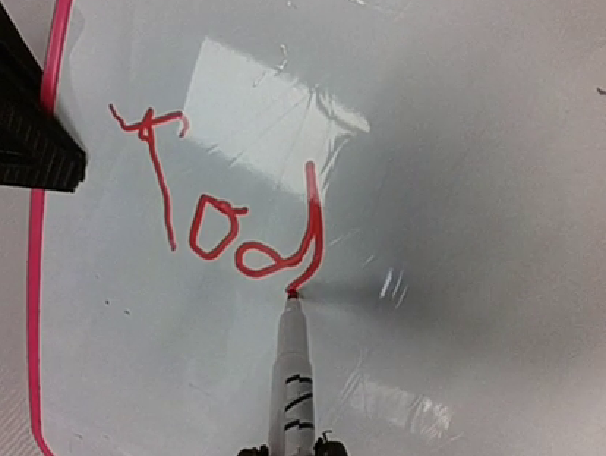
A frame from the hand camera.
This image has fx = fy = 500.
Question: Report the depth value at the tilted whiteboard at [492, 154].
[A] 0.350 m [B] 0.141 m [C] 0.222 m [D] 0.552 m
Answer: B

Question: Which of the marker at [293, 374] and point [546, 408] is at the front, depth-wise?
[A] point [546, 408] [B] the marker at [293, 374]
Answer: B

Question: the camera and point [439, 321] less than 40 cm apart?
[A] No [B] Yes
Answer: B

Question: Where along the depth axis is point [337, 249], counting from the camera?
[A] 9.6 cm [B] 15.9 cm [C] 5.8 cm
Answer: B

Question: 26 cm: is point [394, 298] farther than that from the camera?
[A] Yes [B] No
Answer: B

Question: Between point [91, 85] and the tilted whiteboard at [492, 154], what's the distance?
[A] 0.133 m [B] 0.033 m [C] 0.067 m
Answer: A

